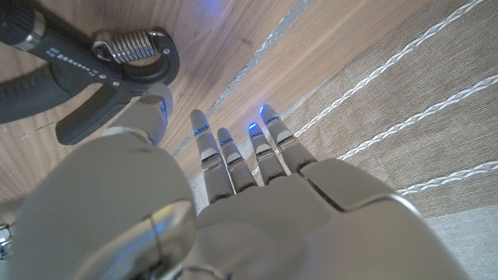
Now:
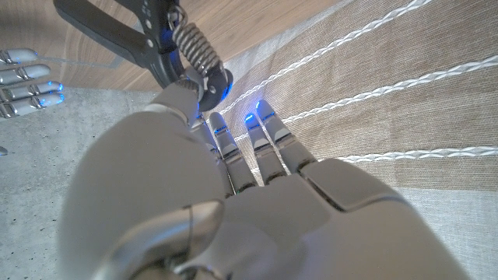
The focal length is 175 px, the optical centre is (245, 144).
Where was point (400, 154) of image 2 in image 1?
[404, 190]
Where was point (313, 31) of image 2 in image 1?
[296, 114]
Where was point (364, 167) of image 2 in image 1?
hidden
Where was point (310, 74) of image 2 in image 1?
[305, 143]
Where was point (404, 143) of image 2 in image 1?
[402, 181]
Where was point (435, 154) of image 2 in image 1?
[431, 184]
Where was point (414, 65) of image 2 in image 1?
[379, 123]
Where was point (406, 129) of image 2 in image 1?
[398, 169]
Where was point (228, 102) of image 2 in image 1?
hidden
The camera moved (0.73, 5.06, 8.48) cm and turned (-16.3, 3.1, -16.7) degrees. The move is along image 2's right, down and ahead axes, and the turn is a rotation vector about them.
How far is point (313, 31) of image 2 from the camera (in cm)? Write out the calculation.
Match in image 1: (296, 114)
Lens distortion: small, but non-square pixels can throw off triangulation
Depth ≈ 36.4 cm
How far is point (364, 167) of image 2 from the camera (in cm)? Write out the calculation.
Match in image 1: hidden, so can't triangulate
Depth ≈ 33.6 cm
